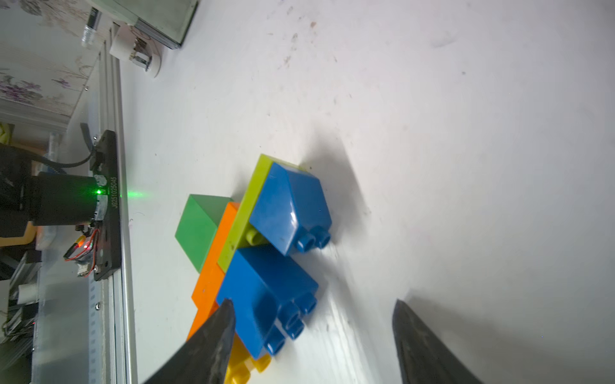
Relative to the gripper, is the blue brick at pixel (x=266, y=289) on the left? yes
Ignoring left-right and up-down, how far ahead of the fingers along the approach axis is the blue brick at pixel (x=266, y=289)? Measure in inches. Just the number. 0.3
